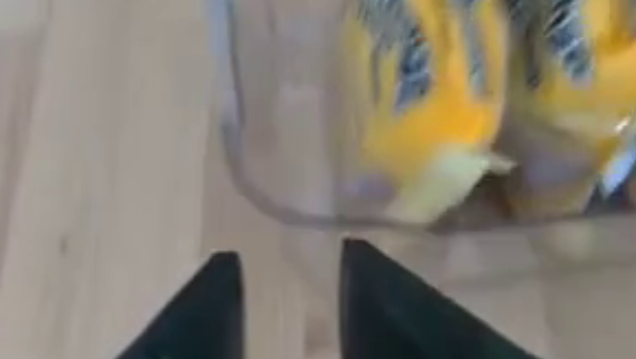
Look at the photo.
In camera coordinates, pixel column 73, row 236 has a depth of 31.9 cm.
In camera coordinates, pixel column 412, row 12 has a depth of 25.3 cm.
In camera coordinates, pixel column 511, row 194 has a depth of 31.8 cm.
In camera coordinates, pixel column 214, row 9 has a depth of 36.7 cm.
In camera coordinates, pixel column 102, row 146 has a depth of 33.7 cm.
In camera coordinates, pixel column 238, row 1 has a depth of 36.9 cm.
